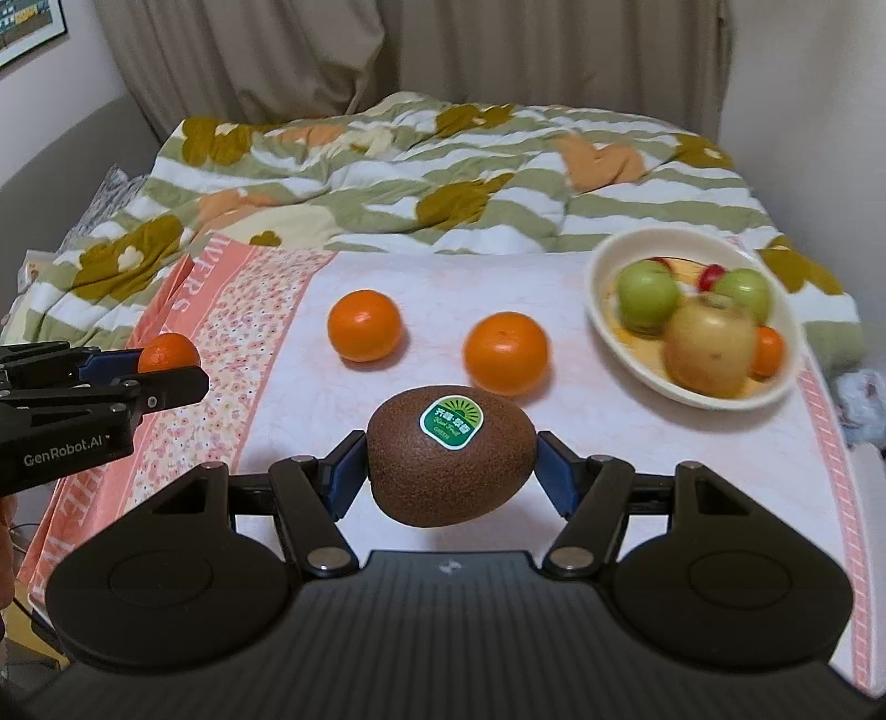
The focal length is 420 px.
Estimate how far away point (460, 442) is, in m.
0.12
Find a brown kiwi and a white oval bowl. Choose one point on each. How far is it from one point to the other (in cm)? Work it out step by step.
Brown kiwi: at (452, 460), depth ≈ 11.6 cm
White oval bowl: at (601, 261), depth ≈ 32.8 cm
Difference in the image plane ≈ 16.3 cm
Depth difference = 32.8 − 11.6 = 21.2 cm
Distance = √(difference in the image plane² + depth difference²) = √(16.3² + 21.2²) = 26.7 cm
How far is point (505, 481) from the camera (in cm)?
12.0
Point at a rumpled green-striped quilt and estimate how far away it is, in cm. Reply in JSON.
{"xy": [443, 166], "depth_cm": 87.8}
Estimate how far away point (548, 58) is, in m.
1.09
